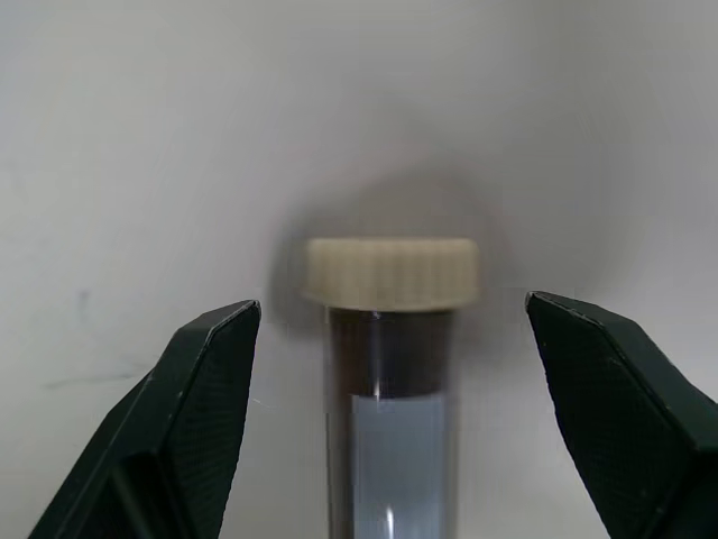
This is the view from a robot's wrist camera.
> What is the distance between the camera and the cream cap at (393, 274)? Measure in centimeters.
8.3cm.
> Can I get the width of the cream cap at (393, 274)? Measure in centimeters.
1.4cm.
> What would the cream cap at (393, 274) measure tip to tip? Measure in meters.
0.036m.
